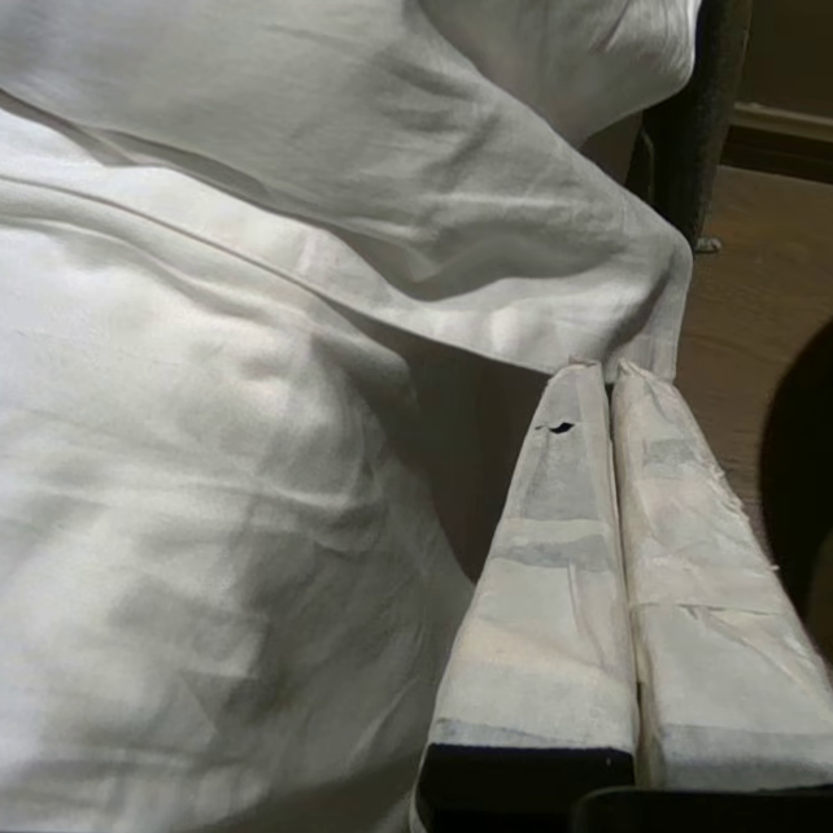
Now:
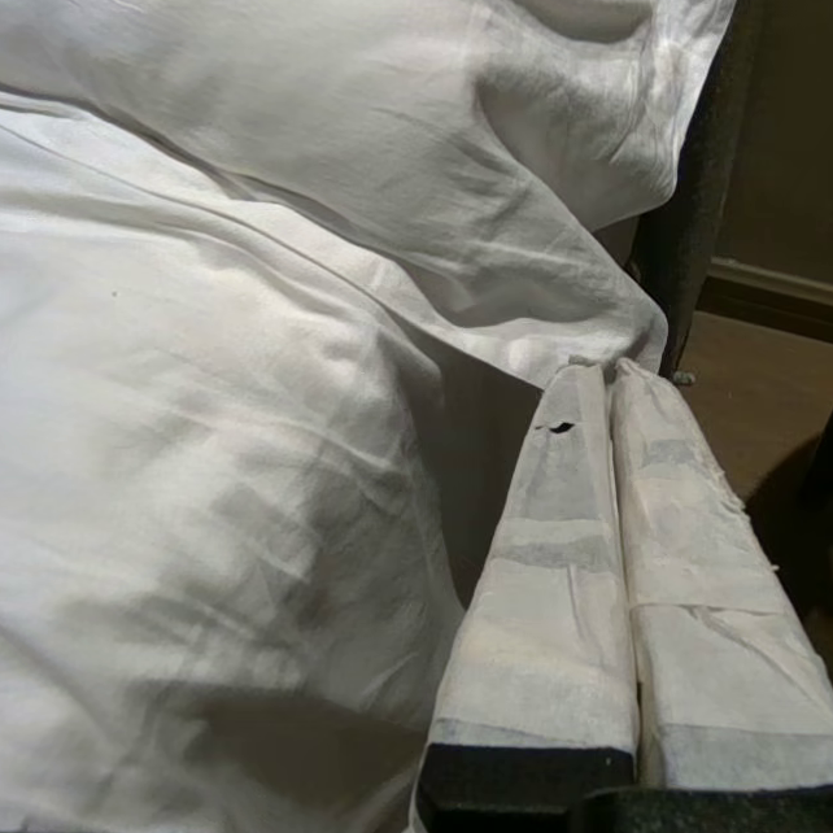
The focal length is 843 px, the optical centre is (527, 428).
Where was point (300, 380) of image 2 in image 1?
[212, 420]
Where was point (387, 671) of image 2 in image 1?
[382, 713]
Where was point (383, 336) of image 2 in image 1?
[321, 339]
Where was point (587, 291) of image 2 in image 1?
[586, 237]
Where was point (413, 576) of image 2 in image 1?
[402, 603]
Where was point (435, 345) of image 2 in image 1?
[394, 334]
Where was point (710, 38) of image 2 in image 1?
out of view
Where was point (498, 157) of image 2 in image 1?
[449, 76]
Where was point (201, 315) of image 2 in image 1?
[69, 347]
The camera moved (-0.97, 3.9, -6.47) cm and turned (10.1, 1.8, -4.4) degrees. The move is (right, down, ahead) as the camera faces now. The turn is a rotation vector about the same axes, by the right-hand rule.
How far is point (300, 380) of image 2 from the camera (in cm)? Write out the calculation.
Match in image 1: (212, 420)
Lens distortion: small
Corrected for the turn = (212, 420) rotated by (-10.1, -1.8, 4.4) degrees = (173, 545)
Disparity in y = 545 − 380 = 165 px
Pixels from centre = 545 − 428 = 117 px
Depth = (focal length × move down − pixels from centre × move ahead) ÷ disparity = (843 × 3.9 − 117 × (-6.47)) ÷ 165 = (3287.7 − (-756.99)) ÷ 165 = 4044.69 ÷ 165 = 24.5 cm
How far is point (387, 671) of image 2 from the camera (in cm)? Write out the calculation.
Match in image 1: (382, 713)
Lens distortion: small
Corrected for the turn = (382, 713) rotated by (-10.1, -1.8, 4.4) degrees = (312, 879)
Disparity in y = 879 − 671 = 208 px
Pixels from centre = 879 − 428 = 451 px
Depth = (focal length × move down − pixels from centre × move ahead) ÷ disparity = (843 × 3.9 − 451 × (-6.47)) ÷ 208 = (3287.7 − (-2917.97)) ÷ 208 = 6205.67 ÷ 208 = 29.8 cm
